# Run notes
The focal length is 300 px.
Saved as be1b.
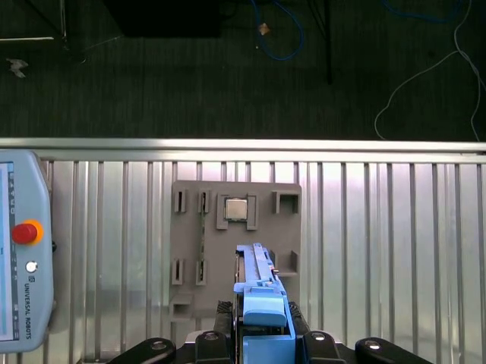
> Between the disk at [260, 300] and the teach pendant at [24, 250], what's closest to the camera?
the disk
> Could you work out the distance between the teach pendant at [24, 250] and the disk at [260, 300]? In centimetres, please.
45 cm
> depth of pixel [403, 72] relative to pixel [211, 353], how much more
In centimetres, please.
126 cm
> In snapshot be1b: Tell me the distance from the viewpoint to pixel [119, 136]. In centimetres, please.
129 cm
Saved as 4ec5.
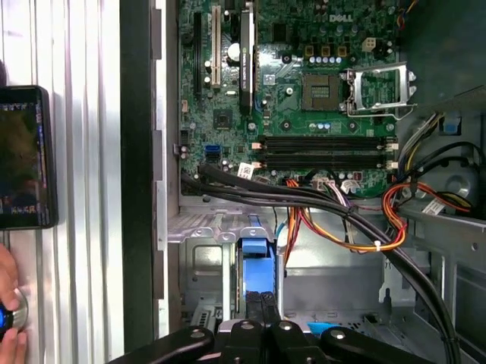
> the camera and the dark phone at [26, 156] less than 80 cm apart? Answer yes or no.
yes
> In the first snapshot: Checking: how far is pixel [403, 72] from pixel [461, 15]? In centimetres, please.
41 cm
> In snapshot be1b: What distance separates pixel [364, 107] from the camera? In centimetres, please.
134 cm
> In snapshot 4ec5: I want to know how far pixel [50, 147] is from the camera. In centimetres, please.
35 cm
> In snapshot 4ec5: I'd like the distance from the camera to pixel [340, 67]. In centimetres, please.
34 cm
